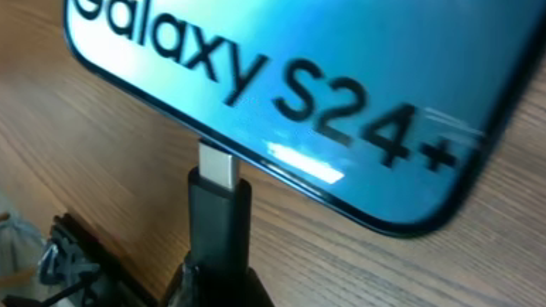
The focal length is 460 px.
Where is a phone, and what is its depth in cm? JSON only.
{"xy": [316, 7], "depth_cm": 5.6}
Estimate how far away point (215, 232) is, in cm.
8.5
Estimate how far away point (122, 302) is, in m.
0.468
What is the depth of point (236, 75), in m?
0.064
